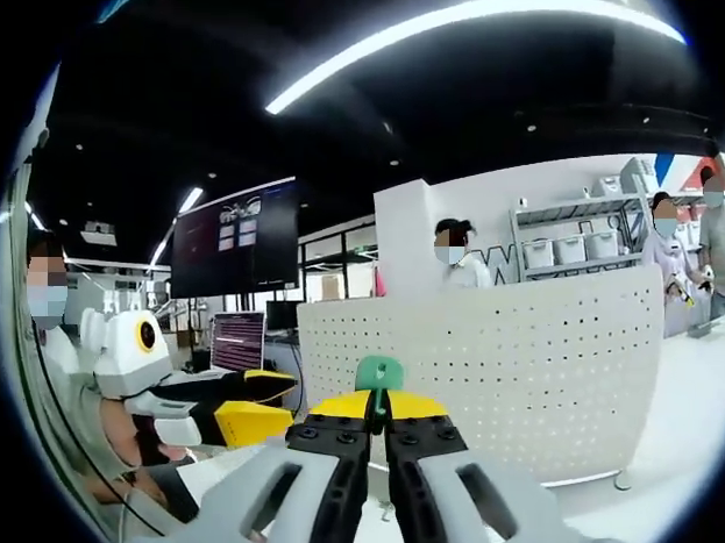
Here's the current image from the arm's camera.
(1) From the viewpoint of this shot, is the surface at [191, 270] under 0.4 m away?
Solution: Nope
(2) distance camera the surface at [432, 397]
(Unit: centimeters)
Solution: 35.4 cm, roughly.
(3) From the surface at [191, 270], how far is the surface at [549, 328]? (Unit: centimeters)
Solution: That's roughly 102.6 cm.
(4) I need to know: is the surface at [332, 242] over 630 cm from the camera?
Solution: Nope
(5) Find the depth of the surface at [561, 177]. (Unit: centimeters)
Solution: The depth is 202.4 cm.
